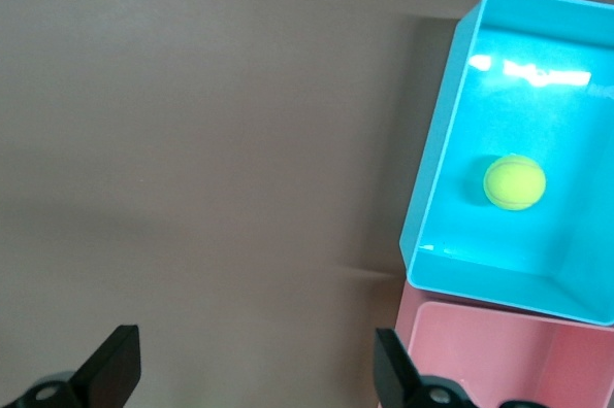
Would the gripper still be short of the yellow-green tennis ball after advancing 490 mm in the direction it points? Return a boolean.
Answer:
false
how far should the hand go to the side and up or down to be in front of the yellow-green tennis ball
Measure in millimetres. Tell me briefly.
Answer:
You'd go 277 mm to the right and 39 mm up.
